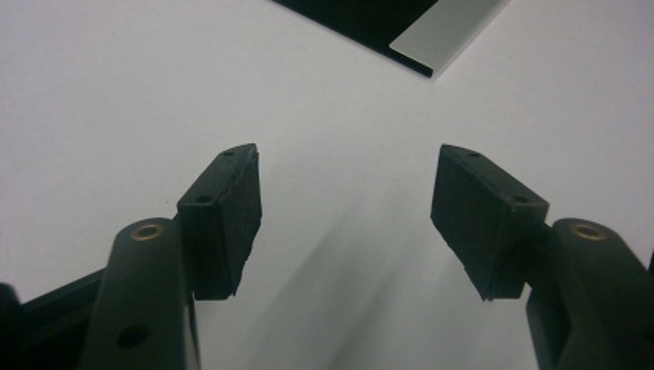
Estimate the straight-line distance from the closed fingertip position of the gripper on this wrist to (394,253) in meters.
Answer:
0.030

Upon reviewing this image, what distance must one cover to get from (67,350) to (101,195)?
103 mm

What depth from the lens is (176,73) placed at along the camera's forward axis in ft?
0.605

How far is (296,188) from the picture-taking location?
0.144 m

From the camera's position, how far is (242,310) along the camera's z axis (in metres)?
0.119

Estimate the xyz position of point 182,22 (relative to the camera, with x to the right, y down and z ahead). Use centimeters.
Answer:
(-8.9, -10.2, 20.8)

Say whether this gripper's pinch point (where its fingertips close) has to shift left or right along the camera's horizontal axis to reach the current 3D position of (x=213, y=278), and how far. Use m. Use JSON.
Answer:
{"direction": "left", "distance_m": 0.037}

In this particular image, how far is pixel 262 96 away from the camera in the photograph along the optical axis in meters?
0.173

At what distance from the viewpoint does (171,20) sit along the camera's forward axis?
0.209 meters

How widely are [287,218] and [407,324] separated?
60mm

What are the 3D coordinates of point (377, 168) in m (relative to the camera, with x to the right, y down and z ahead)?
(0.023, -0.007, 0.148)

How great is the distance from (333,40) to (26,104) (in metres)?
0.170

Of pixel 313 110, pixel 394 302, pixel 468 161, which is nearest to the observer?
pixel 468 161

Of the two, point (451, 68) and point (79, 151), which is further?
point (451, 68)

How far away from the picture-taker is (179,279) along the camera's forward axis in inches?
2.36

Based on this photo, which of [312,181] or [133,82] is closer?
[312,181]

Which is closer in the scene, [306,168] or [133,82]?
[306,168]

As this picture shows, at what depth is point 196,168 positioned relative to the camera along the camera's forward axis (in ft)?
0.498

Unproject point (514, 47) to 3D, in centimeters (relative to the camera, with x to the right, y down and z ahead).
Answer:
(10.7, -7.8, 18.8)

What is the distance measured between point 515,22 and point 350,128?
0.131 meters

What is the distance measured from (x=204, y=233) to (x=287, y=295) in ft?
0.184

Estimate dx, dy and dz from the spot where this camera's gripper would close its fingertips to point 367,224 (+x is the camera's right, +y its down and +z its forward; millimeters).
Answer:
(6, 9, 22)

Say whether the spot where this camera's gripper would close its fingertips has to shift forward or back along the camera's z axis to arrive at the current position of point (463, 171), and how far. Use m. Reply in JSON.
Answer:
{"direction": "back", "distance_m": 0.024}

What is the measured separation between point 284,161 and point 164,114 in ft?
0.231

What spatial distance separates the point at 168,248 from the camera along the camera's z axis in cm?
6.8

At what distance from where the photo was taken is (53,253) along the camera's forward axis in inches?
5.20

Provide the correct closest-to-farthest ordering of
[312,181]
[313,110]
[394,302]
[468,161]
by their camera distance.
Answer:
[468,161]
[394,302]
[312,181]
[313,110]
